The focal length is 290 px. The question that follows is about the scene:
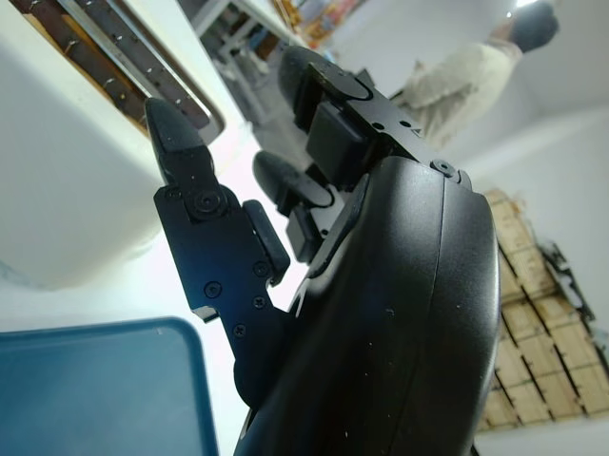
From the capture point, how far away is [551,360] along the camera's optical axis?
280.3 centimetres

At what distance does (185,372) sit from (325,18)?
76.83 inches

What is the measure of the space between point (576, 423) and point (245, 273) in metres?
4.310

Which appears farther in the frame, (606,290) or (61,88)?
(606,290)

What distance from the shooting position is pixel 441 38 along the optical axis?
11.447 feet

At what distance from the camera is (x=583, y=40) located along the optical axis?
2.819 metres

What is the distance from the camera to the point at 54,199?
160 millimetres

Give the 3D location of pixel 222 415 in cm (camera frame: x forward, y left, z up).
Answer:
(28.8, 7.5, -19.3)

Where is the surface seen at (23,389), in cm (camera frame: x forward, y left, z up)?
(17.6, 17.4, -10.5)

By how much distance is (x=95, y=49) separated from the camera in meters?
0.165

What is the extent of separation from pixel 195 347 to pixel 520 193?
3998 millimetres

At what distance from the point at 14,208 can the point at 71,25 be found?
4.36 inches

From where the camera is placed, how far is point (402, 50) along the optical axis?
367.4 cm

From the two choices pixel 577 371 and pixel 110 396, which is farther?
pixel 577 371

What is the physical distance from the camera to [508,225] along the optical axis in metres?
3.211

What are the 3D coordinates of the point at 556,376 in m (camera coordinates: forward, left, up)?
(2.796, -2.602, -1.532)

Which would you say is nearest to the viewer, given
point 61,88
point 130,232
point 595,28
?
point 61,88

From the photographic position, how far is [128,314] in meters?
0.260

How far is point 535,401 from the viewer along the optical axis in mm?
2881

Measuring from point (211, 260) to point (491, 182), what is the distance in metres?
4.040

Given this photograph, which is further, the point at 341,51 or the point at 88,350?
the point at 341,51

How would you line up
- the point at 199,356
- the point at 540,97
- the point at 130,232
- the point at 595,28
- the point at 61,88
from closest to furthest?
1. the point at 61,88
2. the point at 130,232
3. the point at 199,356
4. the point at 595,28
5. the point at 540,97

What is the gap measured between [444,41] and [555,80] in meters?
1.337
